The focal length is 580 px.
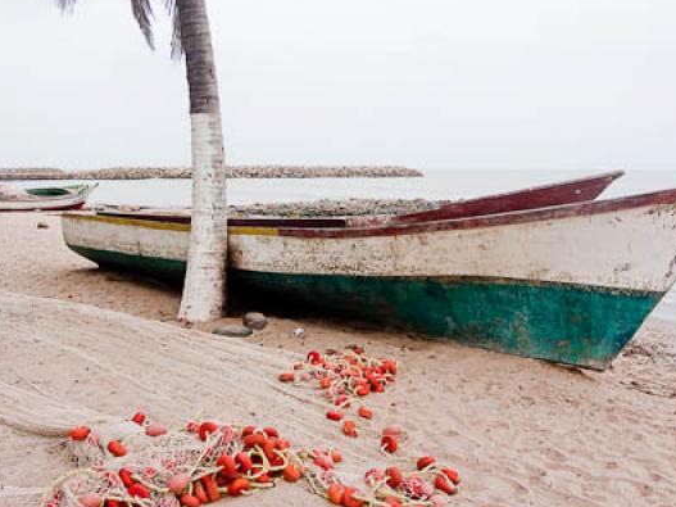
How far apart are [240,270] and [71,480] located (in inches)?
149

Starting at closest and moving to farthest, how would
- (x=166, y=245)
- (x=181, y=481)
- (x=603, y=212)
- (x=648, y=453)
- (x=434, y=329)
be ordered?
1. (x=181, y=481)
2. (x=648, y=453)
3. (x=603, y=212)
4. (x=434, y=329)
5. (x=166, y=245)

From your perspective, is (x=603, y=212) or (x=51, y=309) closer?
(x=603, y=212)

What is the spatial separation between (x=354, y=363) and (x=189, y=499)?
2347 mm

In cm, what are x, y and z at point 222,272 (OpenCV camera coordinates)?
(-122, 20, 607)

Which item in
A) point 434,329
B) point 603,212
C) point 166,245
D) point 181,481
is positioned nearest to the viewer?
point 181,481

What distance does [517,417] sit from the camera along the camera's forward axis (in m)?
4.10

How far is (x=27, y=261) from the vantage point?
29.7ft

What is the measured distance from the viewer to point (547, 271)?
183 inches

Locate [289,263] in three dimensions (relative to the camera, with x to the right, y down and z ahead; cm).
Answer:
(-49, 10, 579)

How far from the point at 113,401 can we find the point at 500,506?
7.84 ft

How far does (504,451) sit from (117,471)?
7.31 feet

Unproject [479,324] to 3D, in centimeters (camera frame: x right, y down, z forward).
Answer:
(118, 60, 511)

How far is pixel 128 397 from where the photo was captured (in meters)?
3.79

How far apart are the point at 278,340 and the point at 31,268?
16.6ft

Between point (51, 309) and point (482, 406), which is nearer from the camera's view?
point (482, 406)

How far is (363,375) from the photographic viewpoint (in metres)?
4.51

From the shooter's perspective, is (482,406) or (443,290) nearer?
(482,406)

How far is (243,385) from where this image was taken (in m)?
4.16

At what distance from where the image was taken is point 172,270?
6.90m

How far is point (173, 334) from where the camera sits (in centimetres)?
506

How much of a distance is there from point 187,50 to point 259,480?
4663mm

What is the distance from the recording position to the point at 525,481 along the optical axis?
10.5 feet
